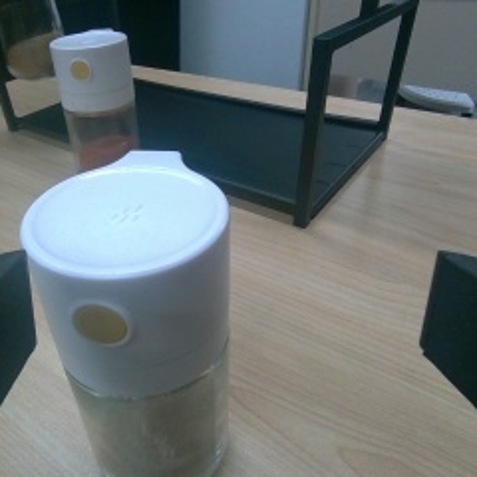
**How wide do my fingers need to spread to hold the white lid near (90,54)? (in centimeters) No need to be exact.**
around 6 cm

**Next: the white lid near (90,54) or the black rack near (281,154), which is closer to the camera?**
the white lid

